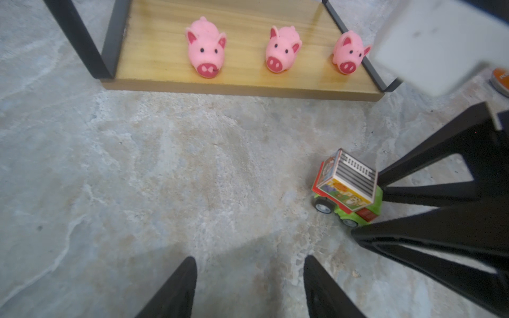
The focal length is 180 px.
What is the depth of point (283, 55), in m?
0.169
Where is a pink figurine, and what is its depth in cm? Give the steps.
Location: (205, 41)
Edge pixels: (203, 16), (211, 77)
Span in the image = √((211 − 203)² + (77 − 16)²) = 62 px
Physical span ≈ 5.2 cm
Depth = focal length × physical span ÷ span in the image = 180 × 5.2 ÷ 62 = 15.1 cm
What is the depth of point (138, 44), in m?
0.163
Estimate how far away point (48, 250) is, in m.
0.097
